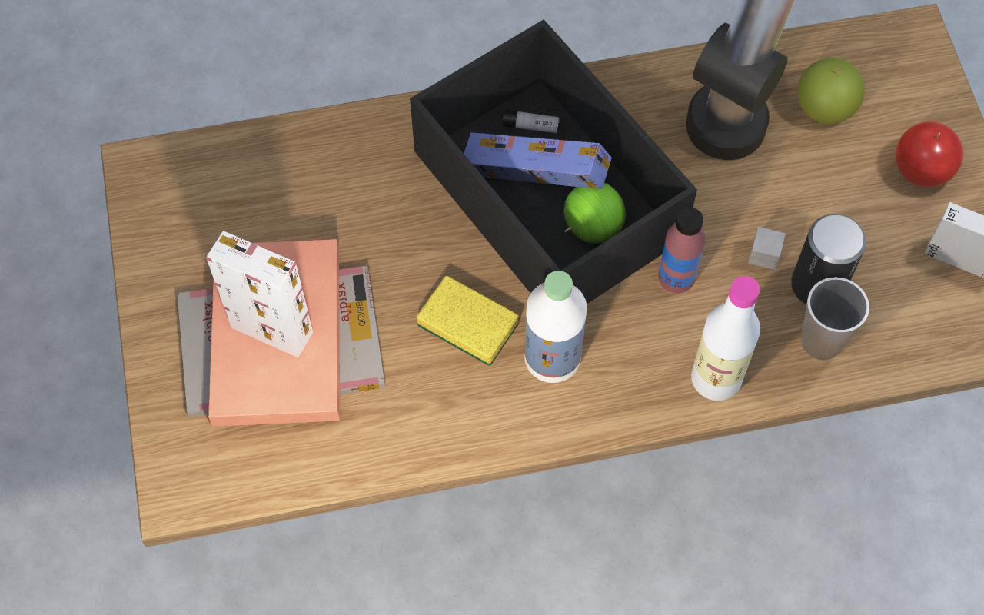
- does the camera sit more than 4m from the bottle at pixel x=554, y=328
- nope
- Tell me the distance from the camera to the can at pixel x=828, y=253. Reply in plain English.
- The picture puts the can at pixel x=828, y=253 at a depth of 1.74m.
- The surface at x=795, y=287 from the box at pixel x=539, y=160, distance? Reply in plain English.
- From the surface at x=795, y=287 to the box at pixel x=539, y=160 it is 0.34m.
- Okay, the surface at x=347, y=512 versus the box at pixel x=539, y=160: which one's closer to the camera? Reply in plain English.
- The surface at x=347, y=512 and the box at pixel x=539, y=160 differ in depth, and the closer of them is the box at pixel x=539, y=160.
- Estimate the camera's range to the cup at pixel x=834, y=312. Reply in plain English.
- The z-distance from the camera to the cup at pixel x=834, y=312 is 1.80m.
